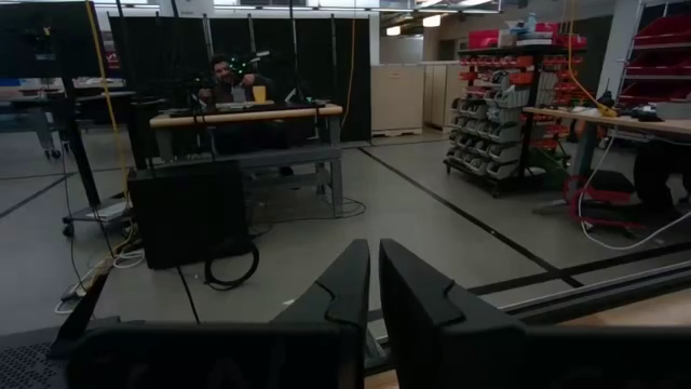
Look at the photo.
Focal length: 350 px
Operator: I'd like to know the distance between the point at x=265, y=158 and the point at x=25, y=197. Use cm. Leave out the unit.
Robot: 280
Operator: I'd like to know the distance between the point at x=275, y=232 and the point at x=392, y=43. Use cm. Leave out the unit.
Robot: 412
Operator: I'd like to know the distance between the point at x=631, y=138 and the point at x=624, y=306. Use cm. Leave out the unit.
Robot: 300
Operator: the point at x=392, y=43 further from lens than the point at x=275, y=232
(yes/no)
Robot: Yes
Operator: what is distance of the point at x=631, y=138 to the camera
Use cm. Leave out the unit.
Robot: 264
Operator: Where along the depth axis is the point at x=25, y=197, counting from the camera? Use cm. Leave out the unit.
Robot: 346
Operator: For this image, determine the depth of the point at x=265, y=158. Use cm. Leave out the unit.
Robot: 255
